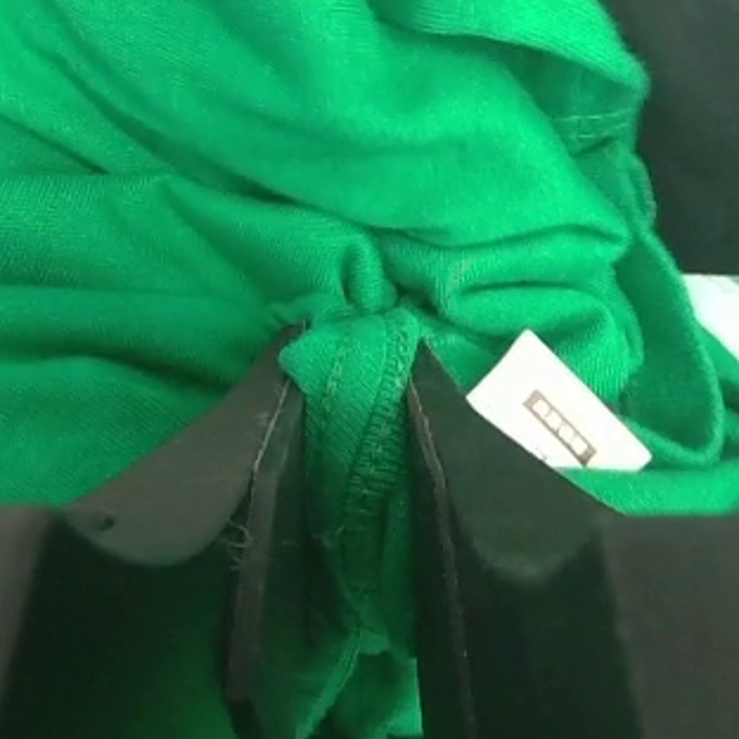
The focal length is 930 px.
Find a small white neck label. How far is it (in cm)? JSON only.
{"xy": [534, 399], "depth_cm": 13.3}
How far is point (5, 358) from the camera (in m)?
0.131
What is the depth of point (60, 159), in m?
0.143
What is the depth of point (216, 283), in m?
0.136
